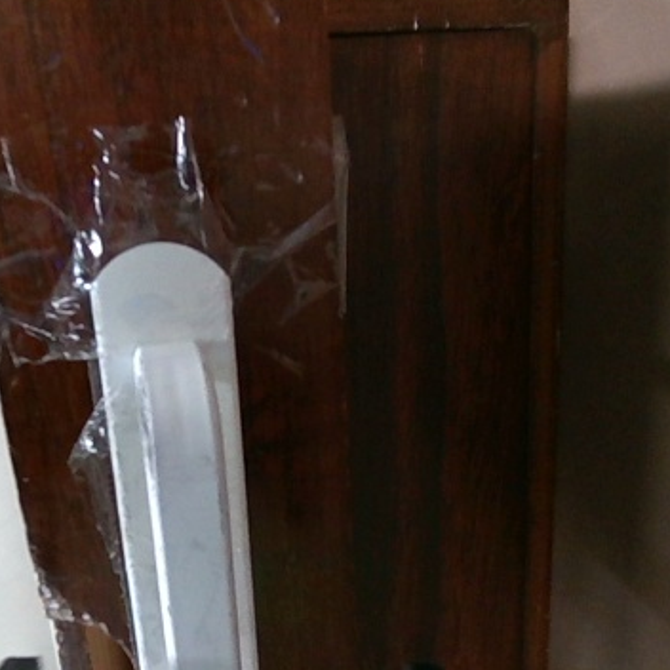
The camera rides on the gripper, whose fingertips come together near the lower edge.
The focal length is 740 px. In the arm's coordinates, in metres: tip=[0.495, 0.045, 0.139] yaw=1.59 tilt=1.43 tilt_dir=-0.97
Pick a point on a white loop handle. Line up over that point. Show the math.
White loop handle: pixel (187, 591)
Going straight down, the gripper lands at: (254, 638)
Offset right in the picture ~ -0.001 m
Offset up in the picture ~ 0.022 m
Picture right, in the arm's axes = (cos(yaw), sin(yaw)) = (cos(1.59), sin(1.59)) = (-0.019, 1.000)
Picture up, in the arm's axes = (-sin(yaw), cos(yaw)) = (-1.000, -0.019)
Move = offset right * picture right + offset up * picture up = -0.001 * (-0.019, 1.000) + 0.022 * (-1.000, -0.019) = (-0.022, -0.001) m
Goal = tip + move = (0.495, 0.045) + (-0.022, -0.001) = (0.473, 0.044) m
Distance to move = sqrt((-0.022)**2 + (-0.001)**2) = 0.022 m
Already lined up (within 0.02 m)? 0.022 >= 0.02, so no
